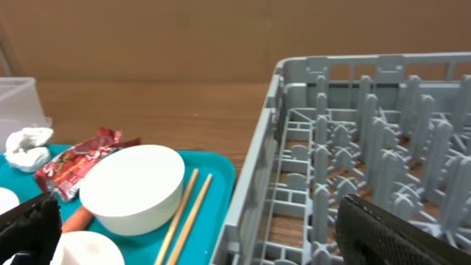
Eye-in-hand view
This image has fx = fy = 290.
### As a diptych made by cutting this image in two, which panel omits the carrot, right or left?
Right.

### Suppose a fan blew on the carrot from the side that faces the centre of the picture. Which way would it get pushed, left or right?
Left.

### Pushed sideways the long way to the frame's border, which border does the bowl near 131,185 hit, right or left?
Right.

